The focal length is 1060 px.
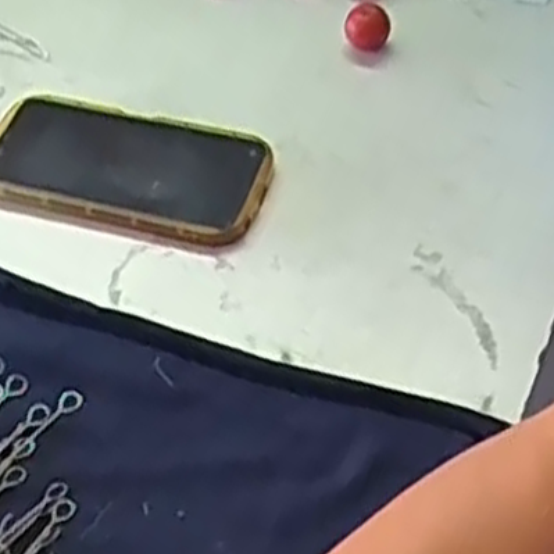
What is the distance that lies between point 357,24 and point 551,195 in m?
0.17

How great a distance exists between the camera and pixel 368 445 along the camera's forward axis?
0.50 meters

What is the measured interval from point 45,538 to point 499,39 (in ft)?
1.36

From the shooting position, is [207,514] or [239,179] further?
[239,179]

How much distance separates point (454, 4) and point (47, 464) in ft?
1.31

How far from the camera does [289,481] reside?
49.5 centimetres

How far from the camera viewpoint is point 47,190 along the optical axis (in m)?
0.60

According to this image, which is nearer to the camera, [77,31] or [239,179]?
[239,179]

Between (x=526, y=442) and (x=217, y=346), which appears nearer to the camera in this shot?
(x=526, y=442)

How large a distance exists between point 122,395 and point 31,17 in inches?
11.89

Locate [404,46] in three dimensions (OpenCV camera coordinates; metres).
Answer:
(0.080, -0.144, 0.671)

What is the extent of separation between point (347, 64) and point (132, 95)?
0.446ft

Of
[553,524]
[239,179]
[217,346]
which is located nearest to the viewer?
[553,524]

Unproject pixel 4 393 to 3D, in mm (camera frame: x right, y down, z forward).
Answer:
(-137, 59, 528)

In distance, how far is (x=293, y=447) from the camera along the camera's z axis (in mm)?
503

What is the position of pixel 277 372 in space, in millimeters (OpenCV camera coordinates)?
(0, 48, 529)

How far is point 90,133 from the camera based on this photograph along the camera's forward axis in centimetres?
62.6

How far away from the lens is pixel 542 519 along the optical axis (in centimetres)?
35.6

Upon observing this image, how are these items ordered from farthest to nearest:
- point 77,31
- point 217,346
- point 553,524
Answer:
point 77,31 → point 217,346 → point 553,524

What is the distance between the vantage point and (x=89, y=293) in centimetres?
56.6

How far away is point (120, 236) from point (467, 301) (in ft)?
0.63

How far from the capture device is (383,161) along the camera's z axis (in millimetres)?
616

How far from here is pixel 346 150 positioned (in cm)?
62.3
